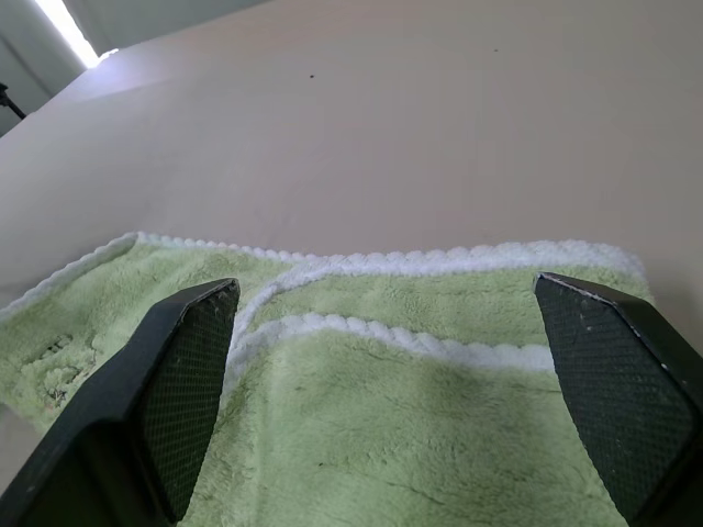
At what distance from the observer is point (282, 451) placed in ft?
0.421

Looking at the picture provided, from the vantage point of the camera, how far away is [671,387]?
0.059m

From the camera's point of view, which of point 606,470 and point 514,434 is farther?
point 514,434

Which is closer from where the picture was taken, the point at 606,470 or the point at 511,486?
the point at 606,470

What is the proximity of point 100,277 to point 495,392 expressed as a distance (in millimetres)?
211

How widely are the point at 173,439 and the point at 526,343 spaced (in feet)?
0.320

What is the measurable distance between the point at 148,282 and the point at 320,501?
151 millimetres

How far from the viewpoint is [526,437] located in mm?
109

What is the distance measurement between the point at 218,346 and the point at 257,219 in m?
0.163

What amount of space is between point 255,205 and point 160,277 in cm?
6.7

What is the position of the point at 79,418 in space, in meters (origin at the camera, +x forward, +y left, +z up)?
(0.055, 0.034, -0.020)

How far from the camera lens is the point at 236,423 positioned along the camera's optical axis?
5.65 inches

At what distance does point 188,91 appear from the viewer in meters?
0.438

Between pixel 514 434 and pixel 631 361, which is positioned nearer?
pixel 631 361

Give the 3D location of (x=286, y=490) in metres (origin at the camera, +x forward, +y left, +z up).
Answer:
(0.122, 0.017, -0.064)

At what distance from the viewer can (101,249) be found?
0.248 m

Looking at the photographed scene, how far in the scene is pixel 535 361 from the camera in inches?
4.68

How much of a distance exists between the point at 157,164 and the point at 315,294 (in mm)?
242

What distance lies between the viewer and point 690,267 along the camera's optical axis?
130 mm

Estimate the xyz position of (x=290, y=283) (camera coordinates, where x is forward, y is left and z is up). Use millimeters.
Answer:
(178, 23, -9)

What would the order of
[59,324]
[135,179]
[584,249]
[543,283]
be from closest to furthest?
1. [543,283]
2. [584,249]
3. [59,324]
4. [135,179]

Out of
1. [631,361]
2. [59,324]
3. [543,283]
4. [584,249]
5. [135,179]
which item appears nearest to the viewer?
[631,361]

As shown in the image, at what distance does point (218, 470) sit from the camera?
136mm
